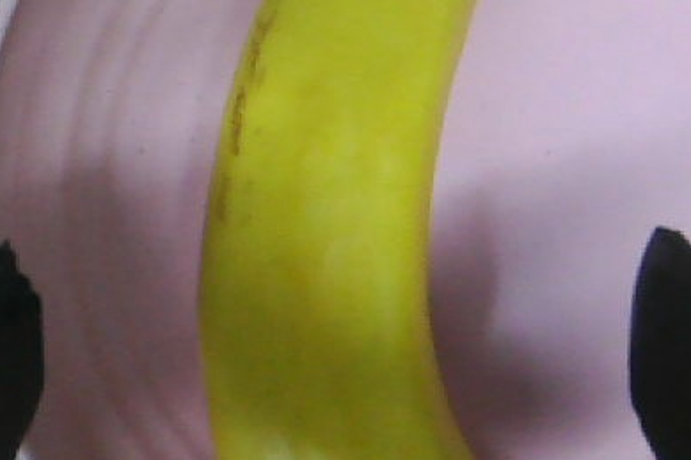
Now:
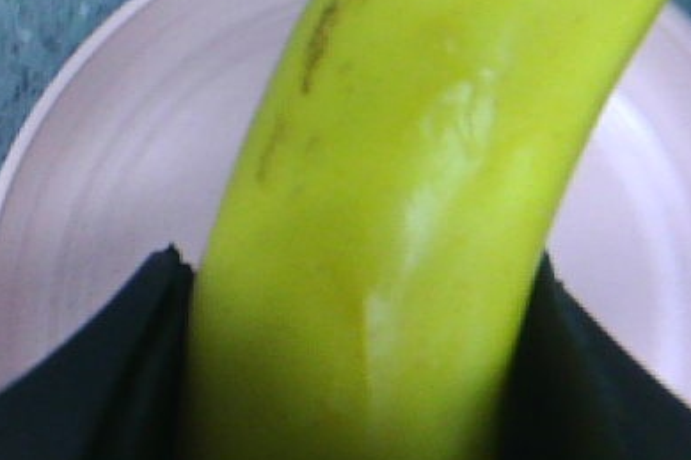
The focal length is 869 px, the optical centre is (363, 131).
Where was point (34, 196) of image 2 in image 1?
[37, 45]
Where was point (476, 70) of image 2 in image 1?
moved
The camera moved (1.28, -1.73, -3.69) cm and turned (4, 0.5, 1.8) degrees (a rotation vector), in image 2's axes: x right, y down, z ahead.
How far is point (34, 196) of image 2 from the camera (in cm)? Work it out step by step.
Same point in image 1: (37, 45)
Lens distortion: small
Corrected for the turn = (37, 45) rotated by (-4, -0.5, -1.8) degrees = (28, 116)
Shift in y = 116 - 196 = -80 px
Pixels from centre = 116 - 131 = -15 px
Depth = (focal length × move down - pixels from centre × move ahead) / shift = (869 × (-1.73) - (-15) × (-3.69)) / (-80) = (-1503.37 - 55.35) / (-80) = -1558.72 / (-80) = 19.5 cm
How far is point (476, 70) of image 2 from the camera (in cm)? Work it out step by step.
Same point in image 1: it moved, so can't triangulate
Depth by eye ≈ 9.4 cm
